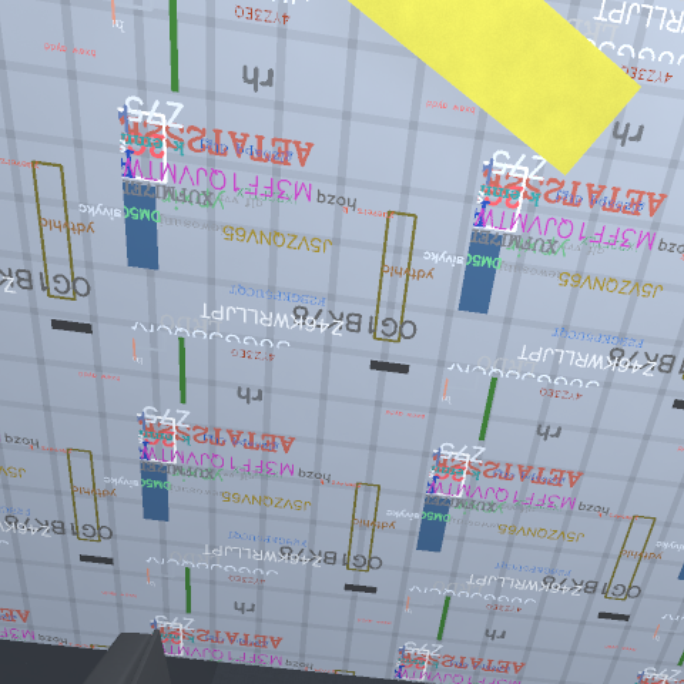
**Question:** Shift the hand to face the block: how much over and up or down? Use centimetres. Use signs: + is right and up.
**Answer:** +3.3, +6.0

**Question:** Shift the hand to face pixel (x=421, y=107): how much over and up or down? Use centimetres. Use signs: + is right and up.
**Answer:** -1.2, +3.2

**Question:** Tell me which way, left or right, the TCP should go for pixel (x=60, y=230).
**Answer:** left

